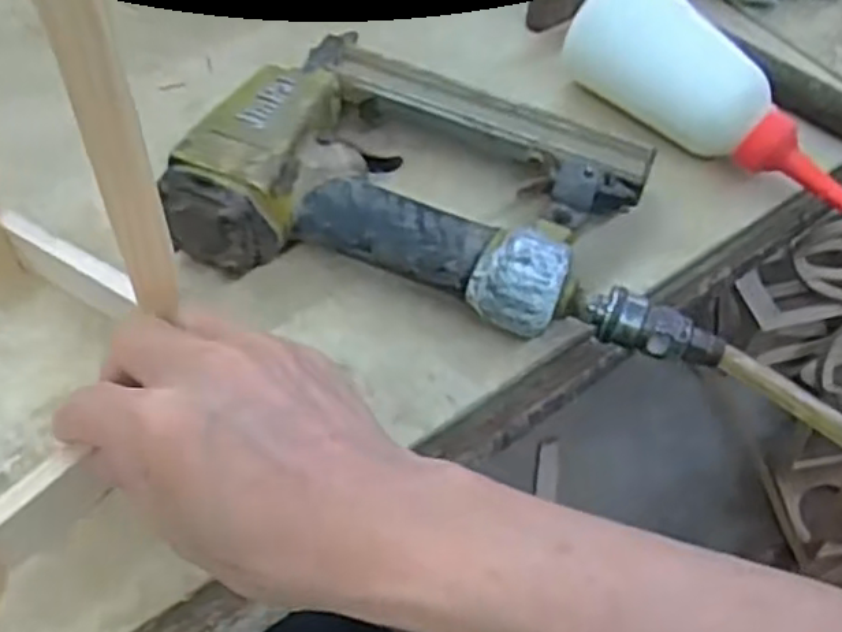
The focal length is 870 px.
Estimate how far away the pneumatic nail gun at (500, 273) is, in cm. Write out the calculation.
Opposite edges: (167, 220), (724, 341)
Real size ≈ 25.9 cm
Apparent size = √((724 − 167)² + (341 − 220)²) = 570 px
Distance from the camera = focal length × real size / apparent size = 870 × 25.9 / 570 = 39.5 cm
